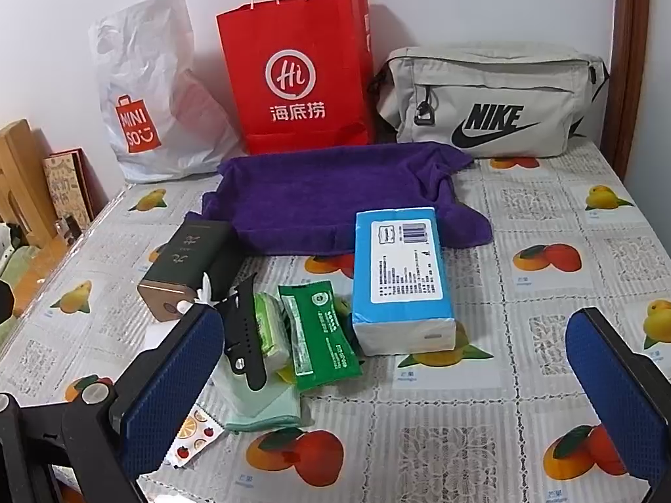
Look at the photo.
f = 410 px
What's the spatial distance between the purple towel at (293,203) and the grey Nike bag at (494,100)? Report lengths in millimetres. about 345 millimetres
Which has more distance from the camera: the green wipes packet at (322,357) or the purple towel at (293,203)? the purple towel
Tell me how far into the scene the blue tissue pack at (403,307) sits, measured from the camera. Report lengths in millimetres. about 343 millimetres
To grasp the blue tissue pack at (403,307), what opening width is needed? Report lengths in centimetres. about 8.5 centimetres
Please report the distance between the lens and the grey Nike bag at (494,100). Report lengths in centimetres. about 61.1 centimetres
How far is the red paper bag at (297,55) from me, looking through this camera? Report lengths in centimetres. about 60.0 centimetres
